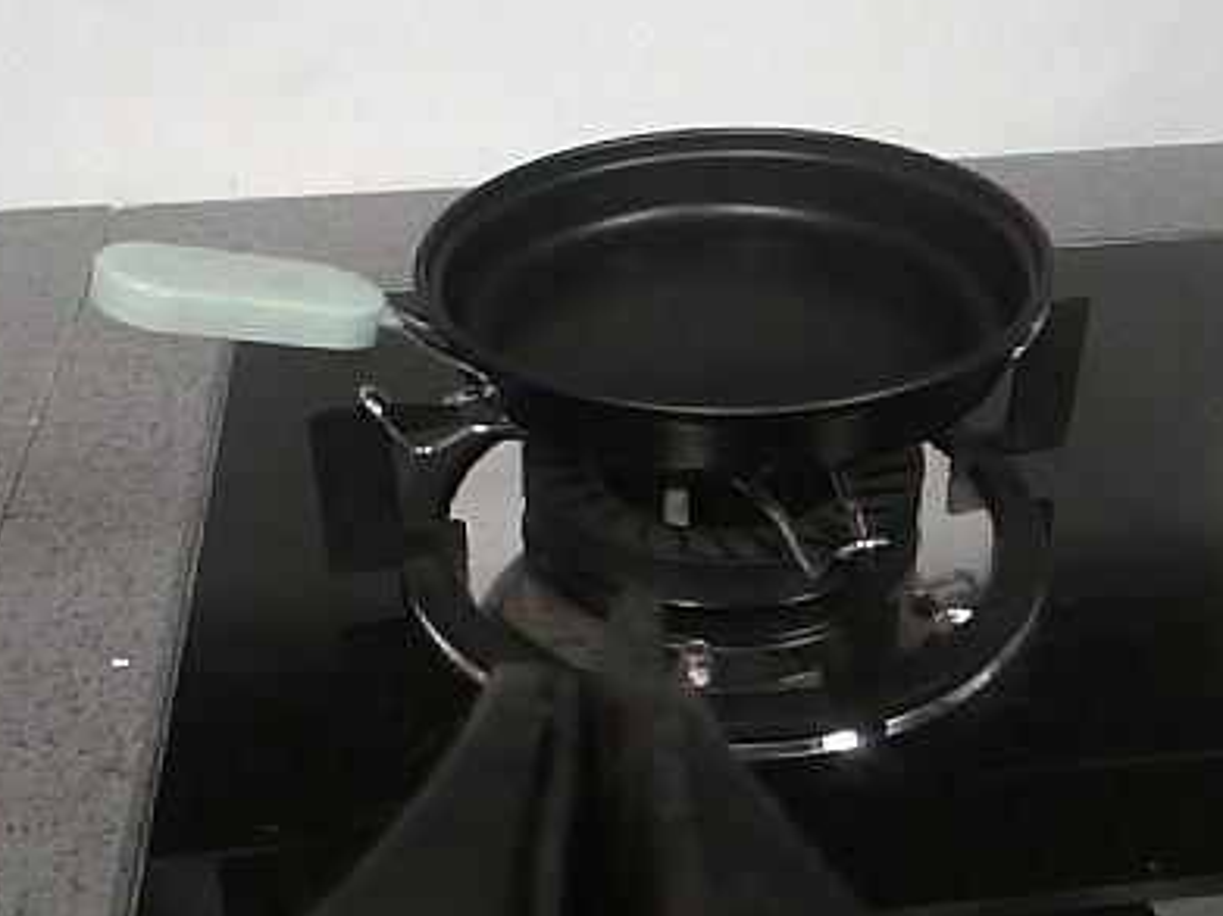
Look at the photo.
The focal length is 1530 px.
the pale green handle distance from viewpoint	0.331 metres.
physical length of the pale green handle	0.064 metres.
